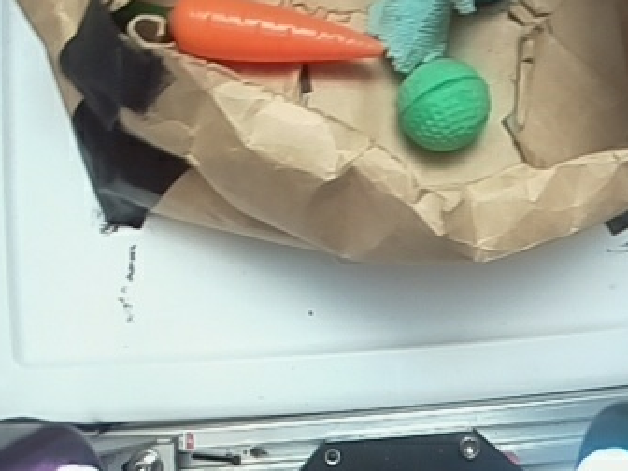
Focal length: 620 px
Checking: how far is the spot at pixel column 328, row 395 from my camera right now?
28cm
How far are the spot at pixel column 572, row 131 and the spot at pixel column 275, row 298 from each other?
16cm
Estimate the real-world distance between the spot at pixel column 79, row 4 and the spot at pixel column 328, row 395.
19cm
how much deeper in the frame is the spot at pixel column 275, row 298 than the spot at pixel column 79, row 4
8cm
